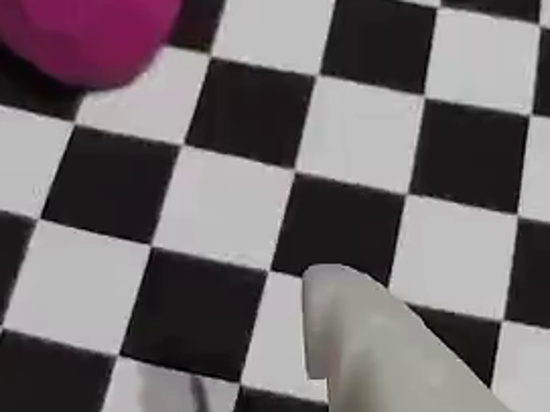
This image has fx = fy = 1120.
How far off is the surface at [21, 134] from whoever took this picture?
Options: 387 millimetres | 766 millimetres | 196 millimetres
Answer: 196 millimetres
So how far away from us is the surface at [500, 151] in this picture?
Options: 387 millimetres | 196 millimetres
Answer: 196 millimetres
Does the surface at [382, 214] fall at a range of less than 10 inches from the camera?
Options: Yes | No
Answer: Yes
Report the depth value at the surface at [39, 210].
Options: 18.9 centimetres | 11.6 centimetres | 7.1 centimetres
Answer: 18.9 centimetres
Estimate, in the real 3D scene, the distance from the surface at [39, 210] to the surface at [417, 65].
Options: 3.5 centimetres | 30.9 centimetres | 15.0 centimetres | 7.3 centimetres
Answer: 7.3 centimetres
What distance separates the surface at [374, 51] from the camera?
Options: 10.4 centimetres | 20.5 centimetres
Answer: 20.5 centimetres
